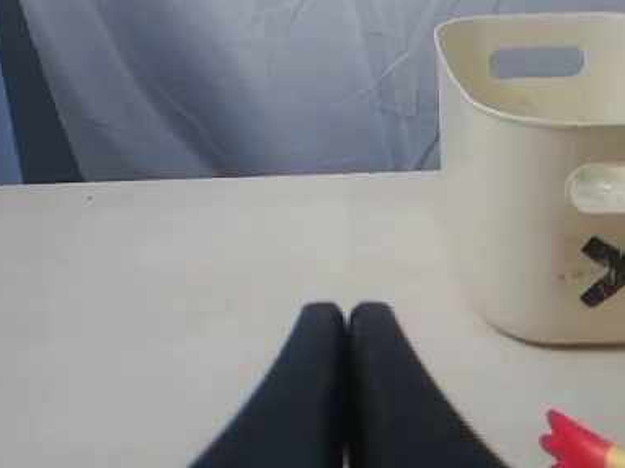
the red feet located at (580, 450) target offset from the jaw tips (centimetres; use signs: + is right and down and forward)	9, 16, 16
